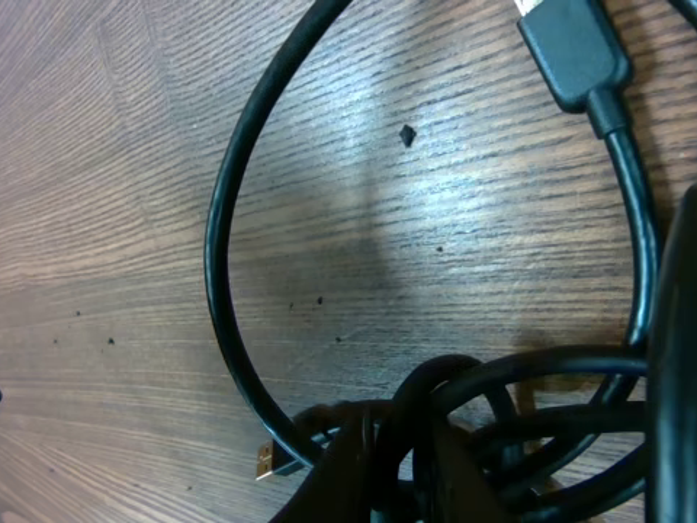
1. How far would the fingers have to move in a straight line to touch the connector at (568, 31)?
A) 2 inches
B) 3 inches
B
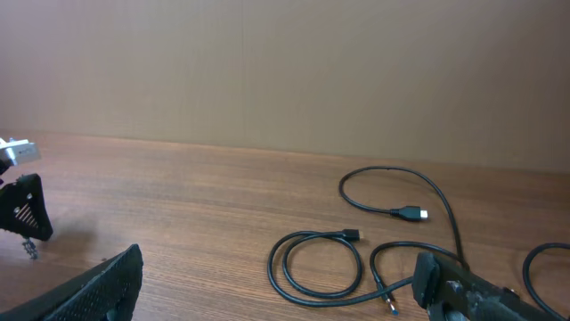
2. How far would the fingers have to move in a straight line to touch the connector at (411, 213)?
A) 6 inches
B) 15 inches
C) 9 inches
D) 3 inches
B
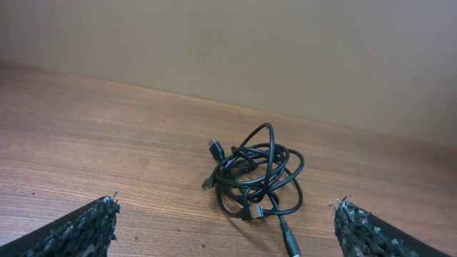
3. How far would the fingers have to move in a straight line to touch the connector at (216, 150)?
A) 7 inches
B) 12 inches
B
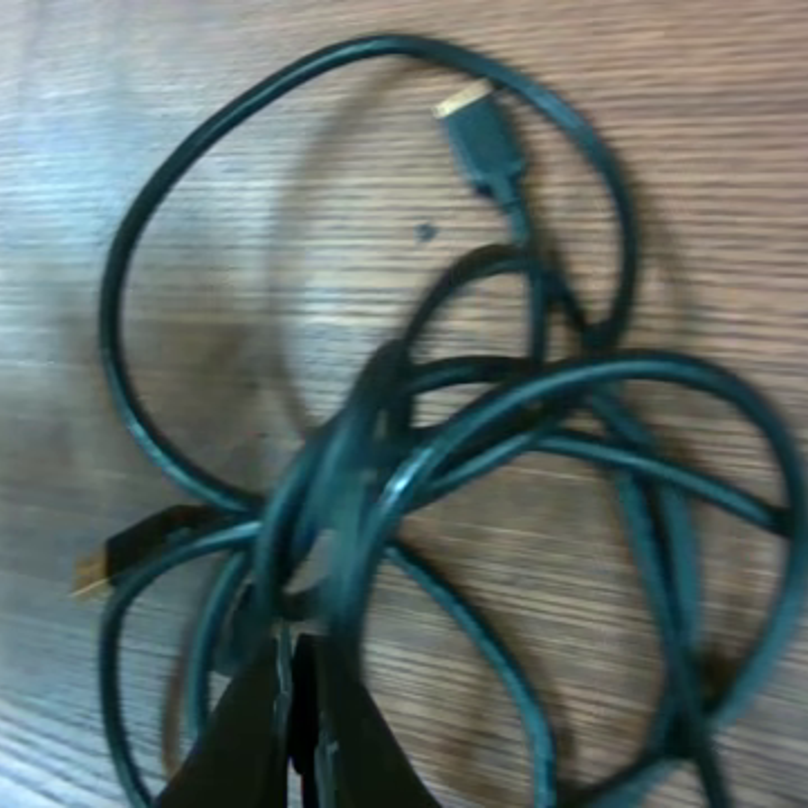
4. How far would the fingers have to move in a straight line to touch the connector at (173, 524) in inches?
4 inches.
